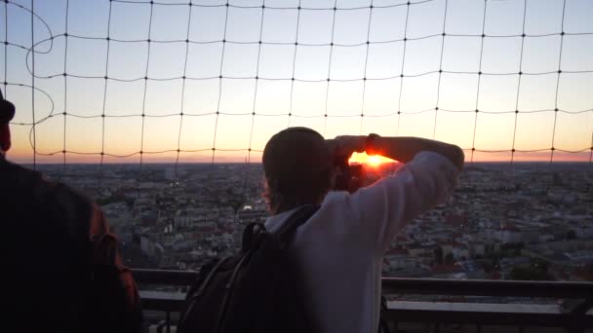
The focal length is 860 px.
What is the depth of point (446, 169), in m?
2.496
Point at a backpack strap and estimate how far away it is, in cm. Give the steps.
Pixel: (295, 223)
Edge pixels: (279, 240), (312, 204)
Size in pixels = sqrt((312 - 279)^2 + (240 - 204)^2) = 49 px
Physical size: about 13.7 cm
Depth = focal length * physical size / size in pixels = 860 * 13.7 / 49 = 240.4 cm
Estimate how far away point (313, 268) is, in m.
2.396
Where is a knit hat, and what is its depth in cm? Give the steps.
Pixel: (296, 159)
Edge pixels: (263, 166), (329, 152)
Size in pixels = sqrt((329 - 263)^2 + (166 - 152)^2) = 67 px
Physical size: about 19.6 cm
Depth = focal length * physical size / size in pixels = 860 * 19.6 / 67 = 251.6 cm
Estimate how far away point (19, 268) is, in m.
2.236
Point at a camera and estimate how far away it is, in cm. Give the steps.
Pixel: (348, 174)
Edge pixels: (336, 156), (356, 190)
Size in pixels = sqrt((356 - 336)^2 + (190 - 156)^2) = 39 px
Physical size: about 12.3 cm
Depth = focal length * physical size / size in pixels = 860 * 12.3 / 39 = 271.2 cm
